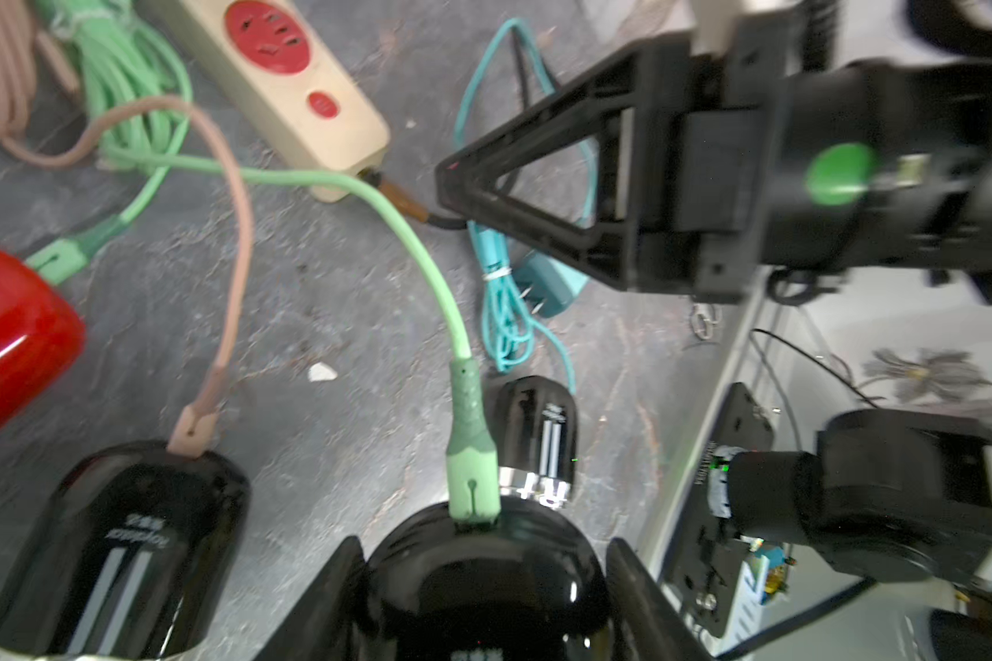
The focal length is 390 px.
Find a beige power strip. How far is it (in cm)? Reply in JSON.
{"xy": [254, 41], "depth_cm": 17.8}
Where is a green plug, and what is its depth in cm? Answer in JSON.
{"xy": [469, 456], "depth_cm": 7.9}
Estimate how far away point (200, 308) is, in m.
0.172
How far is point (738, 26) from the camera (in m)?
0.098
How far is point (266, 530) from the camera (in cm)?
16.7
